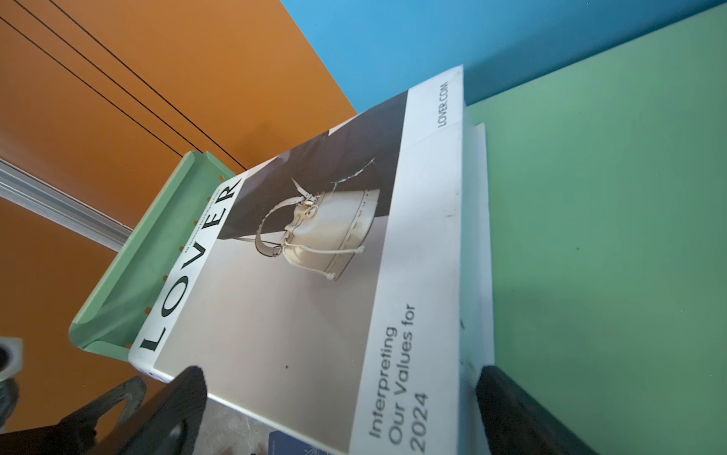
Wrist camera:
- Depth to the spot at (440,330), please.
- 9.0 cm
- What's the distance to the spot at (104,397) from the camera position?
- 20.9 cm
- Which sits closer to the camera, the spot at (303,405) or the spot at (98,228), in this frame?
- the spot at (303,405)
- Depth-wise, how much farther is the spot at (277,220) than the spot at (284,344)?
- 6.1 cm
- What's the camera's distance to the spot at (141,125)?
- 37.3 cm
- How far is the spot at (277,220) located from the spot at (98,228)?
- 64.1 cm
- How much is the distance from the spot at (303,405) to the spot at (104,397)?
- 22.5 cm
